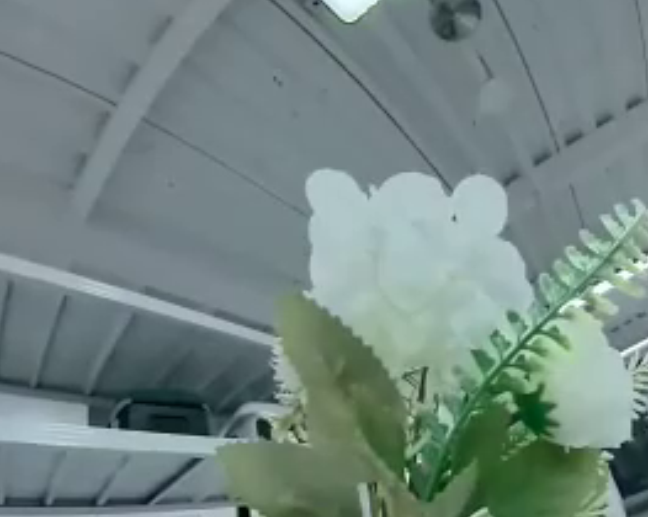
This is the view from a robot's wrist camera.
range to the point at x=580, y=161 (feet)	7.1
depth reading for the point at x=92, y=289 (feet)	3.3
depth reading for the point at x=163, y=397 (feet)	3.6
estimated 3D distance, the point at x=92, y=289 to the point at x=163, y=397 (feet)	1.2
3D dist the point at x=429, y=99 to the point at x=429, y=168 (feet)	1.5
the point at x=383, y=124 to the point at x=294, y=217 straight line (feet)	2.4
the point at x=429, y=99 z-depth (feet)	6.6
